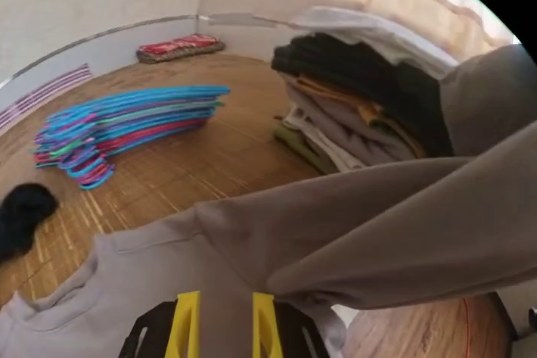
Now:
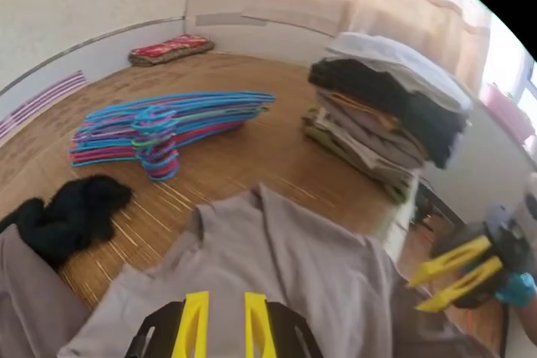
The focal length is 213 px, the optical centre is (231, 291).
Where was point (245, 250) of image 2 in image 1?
[127, 280]
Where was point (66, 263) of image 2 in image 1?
out of view
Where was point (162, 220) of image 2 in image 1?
[70, 235]
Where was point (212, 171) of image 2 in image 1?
[140, 178]
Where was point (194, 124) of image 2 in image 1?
[135, 125]
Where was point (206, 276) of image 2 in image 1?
[78, 308]
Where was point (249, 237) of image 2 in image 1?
[138, 264]
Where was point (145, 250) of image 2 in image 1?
[47, 267]
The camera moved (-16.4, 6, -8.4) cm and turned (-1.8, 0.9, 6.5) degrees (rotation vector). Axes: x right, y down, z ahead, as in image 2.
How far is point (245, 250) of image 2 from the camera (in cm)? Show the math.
In image 1: (127, 280)
Lens distortion: too large to triangulate
Depth by eye ≈ 34.1 cm
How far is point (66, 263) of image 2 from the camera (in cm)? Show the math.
In image 1: out of view, so can't triangulate
Depth by eye ≈ 34.8 cm
